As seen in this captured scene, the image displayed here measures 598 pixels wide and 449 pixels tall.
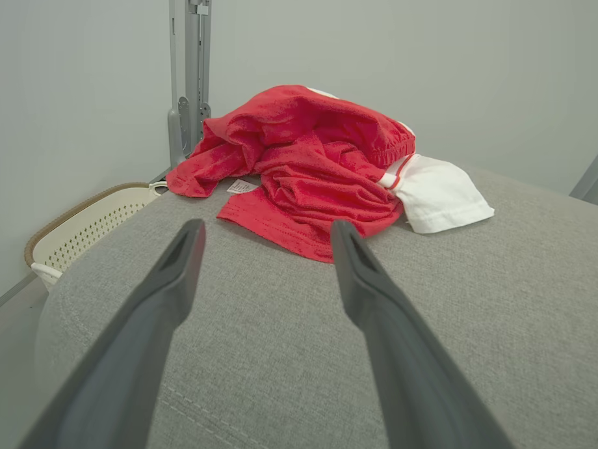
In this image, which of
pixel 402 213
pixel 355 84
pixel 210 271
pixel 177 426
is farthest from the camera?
pixel 355 84

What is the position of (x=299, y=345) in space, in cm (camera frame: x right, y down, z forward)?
(0.0, 7.4, 19.8)

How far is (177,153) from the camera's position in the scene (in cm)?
77.4

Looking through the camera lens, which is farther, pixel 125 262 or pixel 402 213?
pixel 402 213

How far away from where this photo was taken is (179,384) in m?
0.170

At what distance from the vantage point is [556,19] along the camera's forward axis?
0.543 meters

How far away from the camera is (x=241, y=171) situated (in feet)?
0.997

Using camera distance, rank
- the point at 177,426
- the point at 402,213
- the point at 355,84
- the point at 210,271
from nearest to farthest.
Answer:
1. the point at 177,426
2. the point at 210,271
3. the point at 402,213
4. the point at 355,84

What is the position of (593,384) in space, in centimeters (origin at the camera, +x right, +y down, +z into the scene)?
(18.0, 9.8, 21.1)

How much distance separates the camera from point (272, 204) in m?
0.280

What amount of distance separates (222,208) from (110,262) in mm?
101

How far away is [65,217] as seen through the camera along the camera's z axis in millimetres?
485

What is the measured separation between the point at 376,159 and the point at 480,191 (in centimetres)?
16.5

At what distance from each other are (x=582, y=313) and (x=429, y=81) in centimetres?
52.4

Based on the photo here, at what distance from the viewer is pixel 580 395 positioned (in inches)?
8.00

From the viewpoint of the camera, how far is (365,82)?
2.232 ft

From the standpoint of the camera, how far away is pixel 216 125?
0.283 metres

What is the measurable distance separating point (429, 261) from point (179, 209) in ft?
0.706

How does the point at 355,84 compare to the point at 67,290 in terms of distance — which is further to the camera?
the point at 355,84

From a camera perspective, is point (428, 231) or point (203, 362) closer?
point (203, 362)

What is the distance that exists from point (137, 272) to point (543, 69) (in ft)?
2.354

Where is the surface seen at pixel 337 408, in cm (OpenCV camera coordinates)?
(2.0, 9.9, 17.7)

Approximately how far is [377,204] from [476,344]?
0.401 feet
